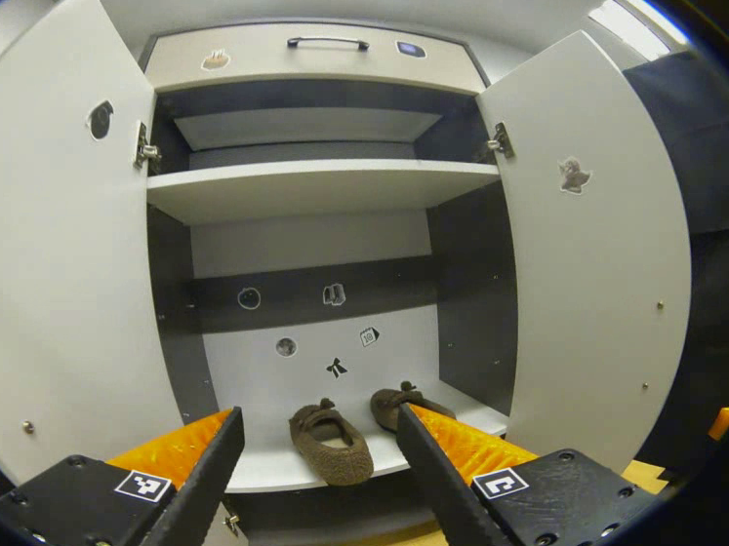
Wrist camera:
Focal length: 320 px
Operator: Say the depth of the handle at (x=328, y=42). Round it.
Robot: 0.34 metres
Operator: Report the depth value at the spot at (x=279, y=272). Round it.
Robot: 0.58 metres
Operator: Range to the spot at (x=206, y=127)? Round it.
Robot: 0.43 metres
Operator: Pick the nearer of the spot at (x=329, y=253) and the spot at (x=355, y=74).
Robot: the spot at (x=355, y=74)
